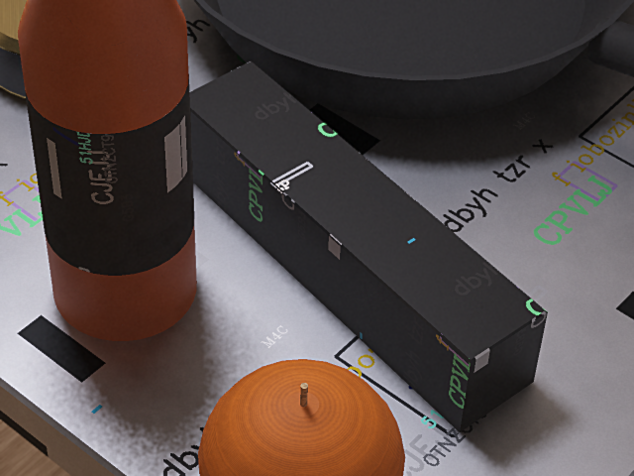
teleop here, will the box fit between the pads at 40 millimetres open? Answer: no
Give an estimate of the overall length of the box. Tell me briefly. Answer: 189 millimetres, roughly.
